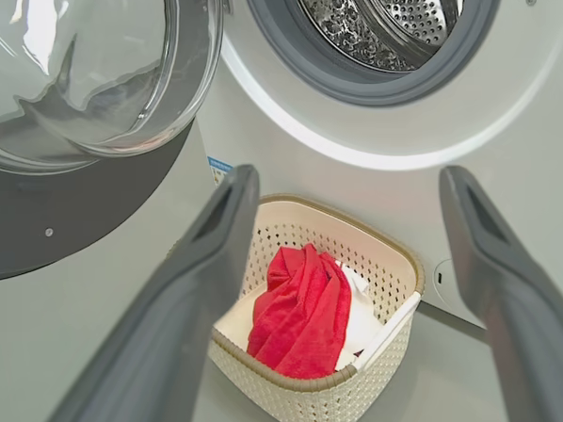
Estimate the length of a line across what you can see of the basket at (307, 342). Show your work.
Physical size ≈ 24.0 cm
Endpoints: (279, 420), (353, 223)
Apparent size = √((353 − 279)² + (420 − 223)²) = 210 px
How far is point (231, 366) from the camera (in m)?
0.49
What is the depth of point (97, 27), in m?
0.38
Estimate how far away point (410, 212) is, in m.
0.55
